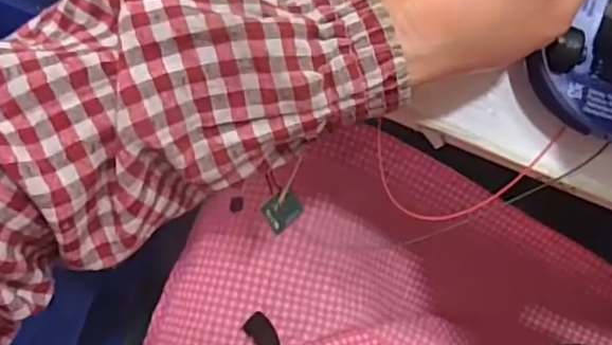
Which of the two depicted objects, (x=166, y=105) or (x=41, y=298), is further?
(x=41, y=298)

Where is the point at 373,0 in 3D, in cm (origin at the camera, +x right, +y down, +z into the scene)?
(2.3, -6.0, 21.7)

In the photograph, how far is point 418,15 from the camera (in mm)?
219

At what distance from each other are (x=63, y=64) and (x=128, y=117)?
3.0cm

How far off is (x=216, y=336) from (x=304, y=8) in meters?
0.28

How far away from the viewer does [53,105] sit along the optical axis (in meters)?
0.20

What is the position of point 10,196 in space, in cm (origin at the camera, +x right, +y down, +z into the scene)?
(-9.5, 0.8, 20.1)

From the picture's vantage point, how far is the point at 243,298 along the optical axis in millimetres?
437

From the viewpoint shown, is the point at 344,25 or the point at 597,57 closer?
the point at 344,25

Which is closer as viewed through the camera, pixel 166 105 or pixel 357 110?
pixel 166 105

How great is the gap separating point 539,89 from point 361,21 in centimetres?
11.0

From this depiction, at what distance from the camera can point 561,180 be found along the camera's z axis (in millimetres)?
299

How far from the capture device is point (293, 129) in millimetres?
218

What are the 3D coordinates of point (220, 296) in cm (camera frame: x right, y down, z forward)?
(-6.0, 8.8, 44.0)

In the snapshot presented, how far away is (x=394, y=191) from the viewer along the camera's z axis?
49.5 centimetres

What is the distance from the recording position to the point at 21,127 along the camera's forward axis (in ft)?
0.66

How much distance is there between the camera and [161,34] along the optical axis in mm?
199

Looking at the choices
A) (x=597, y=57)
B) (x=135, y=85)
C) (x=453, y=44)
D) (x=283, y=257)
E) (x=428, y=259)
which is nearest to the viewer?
(x=135, y=85)

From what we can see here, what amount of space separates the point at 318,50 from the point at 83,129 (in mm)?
82

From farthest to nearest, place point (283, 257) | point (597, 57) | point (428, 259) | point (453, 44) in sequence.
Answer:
point (428, 259)
point (283, 257)
point (597, 57)
point (453, 44)

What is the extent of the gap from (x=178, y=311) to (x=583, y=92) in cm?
31.1

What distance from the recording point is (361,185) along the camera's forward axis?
48.3 centimetres
